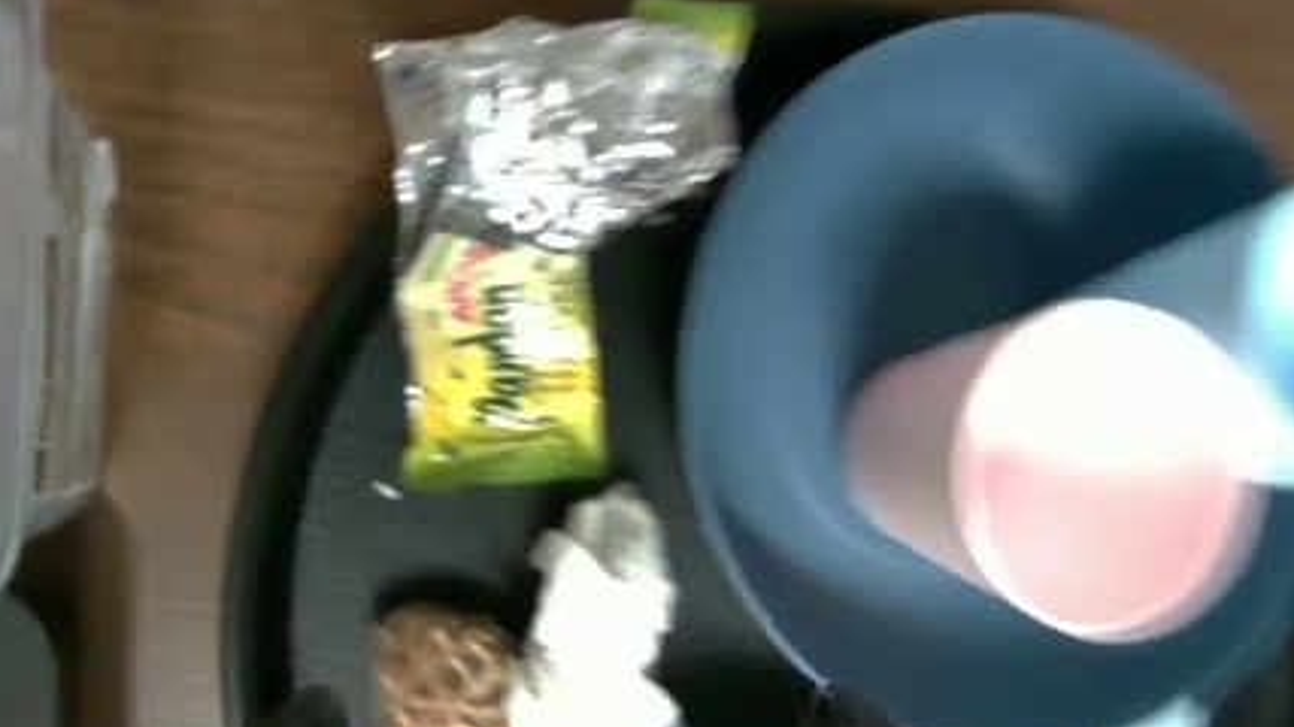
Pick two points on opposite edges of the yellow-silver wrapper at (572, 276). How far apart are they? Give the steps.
Physical span ≈ 12.3 cm
Edge pixels: (553, 25), (587, 475)
Span in pixels = sqrt((587 - 553)^2 + (475 - 25)^2) = 451 px
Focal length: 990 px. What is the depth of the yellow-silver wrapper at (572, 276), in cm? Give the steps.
Distance = focal length * physical span / span in pixels = 990 * 12.3 / 451 = 27.0 cm
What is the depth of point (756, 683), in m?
0.30
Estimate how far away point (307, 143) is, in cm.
27.9
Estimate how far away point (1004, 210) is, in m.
0.31
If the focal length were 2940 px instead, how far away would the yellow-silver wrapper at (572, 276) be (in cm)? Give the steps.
Distance = focal length * physical span / span in pixels = 2940 * 12.3 / 451 = 80.2 cm
